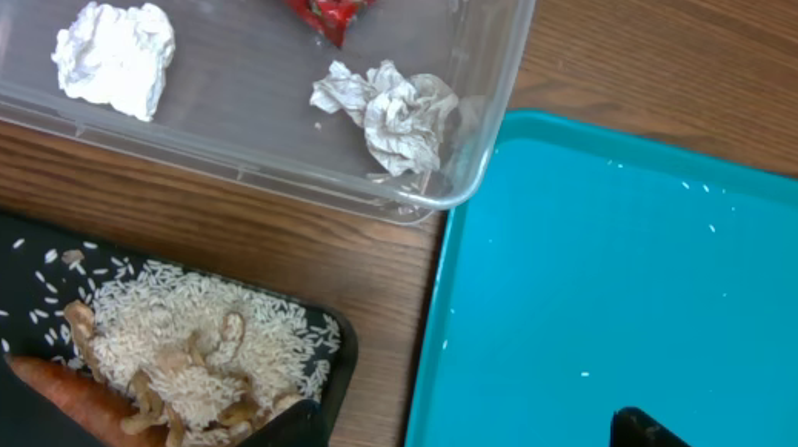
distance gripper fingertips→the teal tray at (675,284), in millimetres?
around 302 millimeters
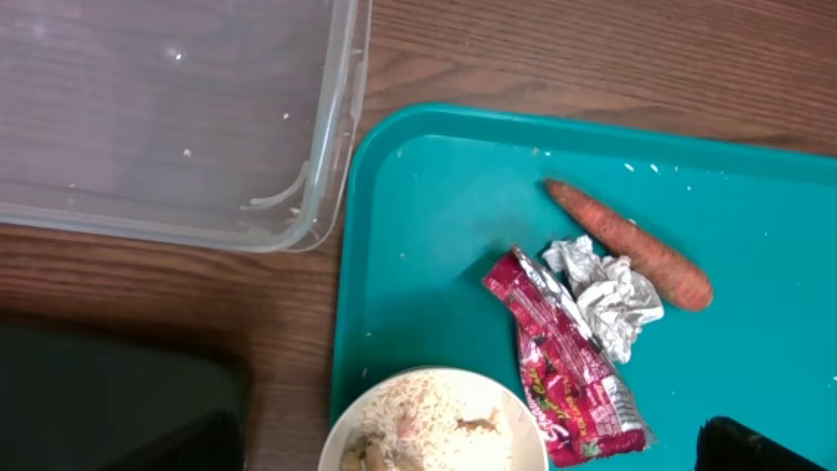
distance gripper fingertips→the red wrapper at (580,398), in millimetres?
around 191 millimeters
